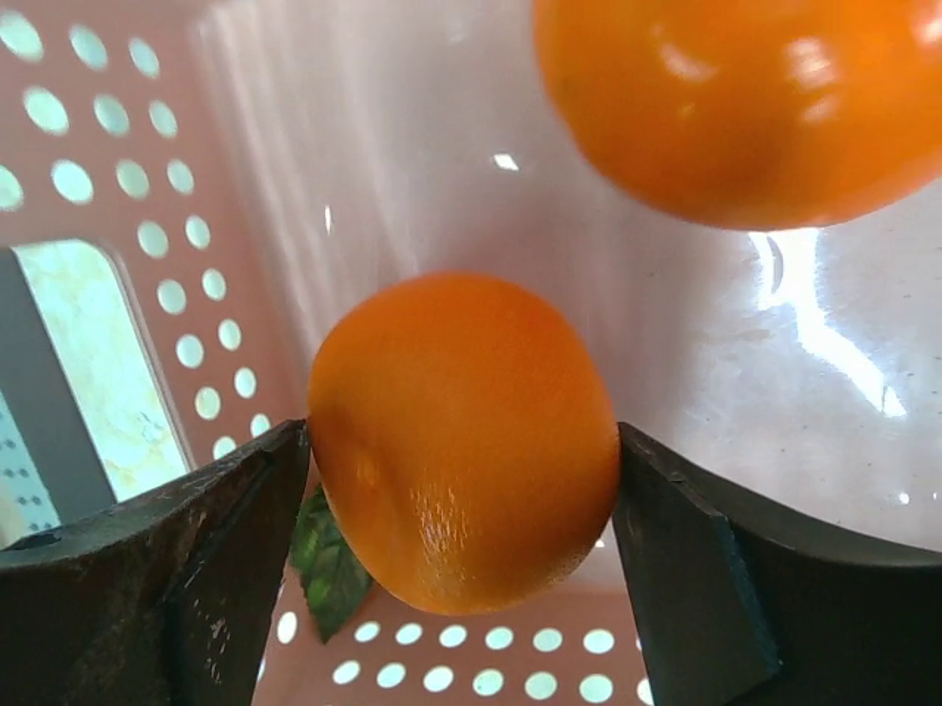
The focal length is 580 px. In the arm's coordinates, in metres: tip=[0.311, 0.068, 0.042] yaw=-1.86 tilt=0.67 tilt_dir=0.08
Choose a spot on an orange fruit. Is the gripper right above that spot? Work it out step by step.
Orange fruit: at (462, 425)
Spot straight below the gripper: (456, 435)
Error right in the picture ≈ 0.010 m
Error up in the picture ≈ 0.015 m
Picture right, in the arm's axes = (cos(yaw), sin(yaw)) = (cos(-1.86), sin(-1.86)) = (-0.285, -0.958)
Picture up, in the arm's axes = (-sin(yaw), cos(yaw)) = (0.958, -0.285)
Move = error right × picture right + error up × picture up = 0.010 × (-0.285, -0.958) + 0.015 × (0.958, -0.285) = (0.012, -0.014) m
Goal = tip + move = (0.311, 0.068) + (0.012, -0.014) = (0.323, 0.054) m
Distance to move = √(0.012² + (-0.014)²) = 0.018 m
Lined up (within 0.02 m)? 0.018 < 0.02, so yes
